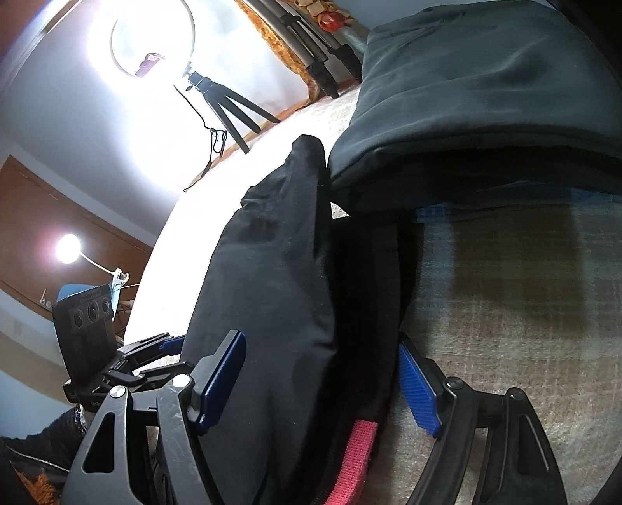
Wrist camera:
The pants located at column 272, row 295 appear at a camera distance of 143 mm.
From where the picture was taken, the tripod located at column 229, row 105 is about 367 mm away.
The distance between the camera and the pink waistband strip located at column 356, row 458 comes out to 81 mm.
